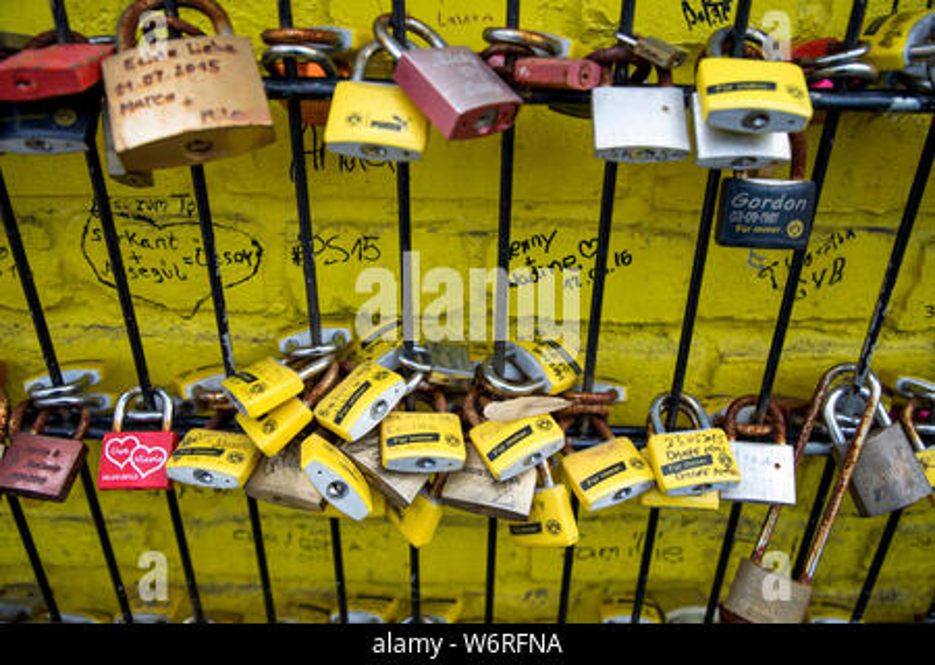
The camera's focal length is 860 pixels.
Q1. The yellow padlock at (x=375, y=117) — depth in millimetres? Roughly is fine. Format: JSON
A1. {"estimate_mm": 386}

Q2. i need the depth for the padlock body at (x=185, y=102)
In millimetres, please. Roughly is fine. Format: JSON
A2. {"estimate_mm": 364}

Q3. Does the camera see the small gold padlock at (x=690, y=454) at a greater distance than the pink padlock at (x=449, y=84)? Format: JSON
A3. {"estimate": true}

Q4. From the yellow padlock at (x=375, y=117), how far is the spot at (x=483, y=167) in millimetres? Roughly is fine. Format: JSON
A4. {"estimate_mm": 172}

Q5. Give the depth of the padlock at (x=778, y=587) relative to the camera. In millimetres, please. Roughly is fine. Format: JSON
A5. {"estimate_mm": 507}

Q6. Give me the range from the camera to the spot at (x=418, y=385). In millimetres, please. Roughly is fine. Format: JSON
A6. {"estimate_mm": 505}

